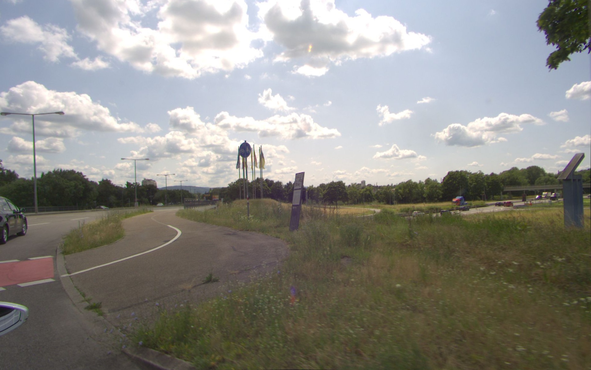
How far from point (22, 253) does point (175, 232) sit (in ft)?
14.5

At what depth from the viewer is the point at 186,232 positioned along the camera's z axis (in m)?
11.3

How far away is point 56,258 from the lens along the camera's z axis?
7869 mm

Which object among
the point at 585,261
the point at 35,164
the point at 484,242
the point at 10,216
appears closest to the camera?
the point at 585,261

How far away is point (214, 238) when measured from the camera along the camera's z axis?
31.9 feet

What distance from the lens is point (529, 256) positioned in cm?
500

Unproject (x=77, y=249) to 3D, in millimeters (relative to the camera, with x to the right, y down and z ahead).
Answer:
(-6264, 1627, 8661)

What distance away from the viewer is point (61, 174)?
2854 inches

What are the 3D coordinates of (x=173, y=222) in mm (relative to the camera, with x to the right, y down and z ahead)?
(-6259, 1552, 15409)

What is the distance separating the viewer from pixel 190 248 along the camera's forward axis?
26.9 ft

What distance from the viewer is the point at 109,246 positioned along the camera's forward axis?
29.6 ft

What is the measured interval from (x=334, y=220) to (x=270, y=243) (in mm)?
3627

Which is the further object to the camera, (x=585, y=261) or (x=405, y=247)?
(x=405, y=247)

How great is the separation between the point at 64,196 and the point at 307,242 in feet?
254

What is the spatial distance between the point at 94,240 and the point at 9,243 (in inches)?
115

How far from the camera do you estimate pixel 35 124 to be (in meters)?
32.0

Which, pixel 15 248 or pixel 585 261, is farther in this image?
pixel 15 248

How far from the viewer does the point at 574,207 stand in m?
52.5

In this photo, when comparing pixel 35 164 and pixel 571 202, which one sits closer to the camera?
pixel 35 164

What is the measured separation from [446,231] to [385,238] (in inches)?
59.2

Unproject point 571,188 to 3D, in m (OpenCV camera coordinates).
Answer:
(47.77, -0.41, 52.43)

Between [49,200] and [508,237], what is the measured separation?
82228 mm

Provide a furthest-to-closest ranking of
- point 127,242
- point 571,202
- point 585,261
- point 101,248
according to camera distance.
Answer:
1. point 571,202
2. point 127,242
3. point 101,248
4. point 585,261
